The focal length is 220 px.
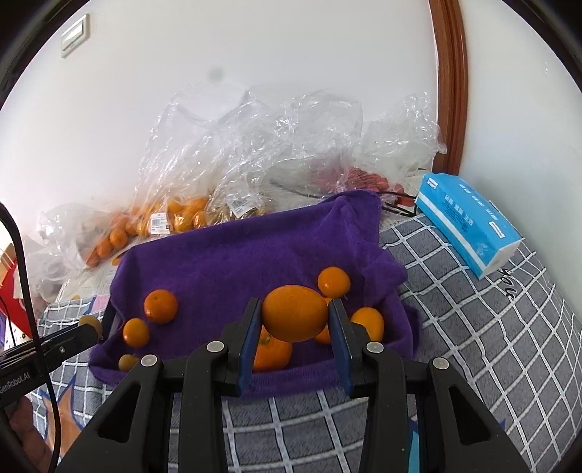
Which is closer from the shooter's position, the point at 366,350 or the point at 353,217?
the point at 366,350

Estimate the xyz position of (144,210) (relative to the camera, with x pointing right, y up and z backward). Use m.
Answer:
(-0.278, 0.070, -0.343)

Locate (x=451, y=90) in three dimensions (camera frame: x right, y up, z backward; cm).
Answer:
(35.5, 35.6, -31.5)

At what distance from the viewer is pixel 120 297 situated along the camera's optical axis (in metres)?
0.223

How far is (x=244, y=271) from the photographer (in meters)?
0.267

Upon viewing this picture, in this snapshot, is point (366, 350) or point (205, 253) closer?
point (366, 350)

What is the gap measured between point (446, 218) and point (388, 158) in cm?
16.8

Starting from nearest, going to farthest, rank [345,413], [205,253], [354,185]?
[345,413] → [205,253] → [354,185]

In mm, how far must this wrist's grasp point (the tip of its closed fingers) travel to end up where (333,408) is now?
101

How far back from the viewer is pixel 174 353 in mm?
192

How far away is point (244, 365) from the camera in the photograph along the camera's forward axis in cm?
7.2

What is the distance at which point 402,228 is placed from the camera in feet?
0.922

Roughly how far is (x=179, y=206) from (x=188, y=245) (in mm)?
93

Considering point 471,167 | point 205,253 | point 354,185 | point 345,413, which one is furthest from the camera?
point 471,167

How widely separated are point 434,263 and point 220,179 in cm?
34.0

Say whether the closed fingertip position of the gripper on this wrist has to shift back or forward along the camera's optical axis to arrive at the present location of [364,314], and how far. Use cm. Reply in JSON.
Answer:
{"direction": "forward", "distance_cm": 4.7}

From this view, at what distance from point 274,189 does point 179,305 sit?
0.205 m

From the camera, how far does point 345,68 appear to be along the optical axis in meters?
0.318

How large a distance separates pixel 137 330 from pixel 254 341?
0.184 metres

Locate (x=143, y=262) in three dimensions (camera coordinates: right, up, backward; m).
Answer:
(-0.226, -0.021, -0.279)

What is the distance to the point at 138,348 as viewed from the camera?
185 millimetres

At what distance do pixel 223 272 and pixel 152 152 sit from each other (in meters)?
0.240

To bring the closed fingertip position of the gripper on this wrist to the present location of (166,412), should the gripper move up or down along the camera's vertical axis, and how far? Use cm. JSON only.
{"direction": "down", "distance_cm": 1.9}

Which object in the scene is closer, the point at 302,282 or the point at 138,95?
the point at 302,282

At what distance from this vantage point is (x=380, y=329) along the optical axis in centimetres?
16.6

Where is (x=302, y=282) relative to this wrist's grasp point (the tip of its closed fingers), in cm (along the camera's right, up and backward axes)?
(0.7, 0.0, -11.0)

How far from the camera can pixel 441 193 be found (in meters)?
0.246
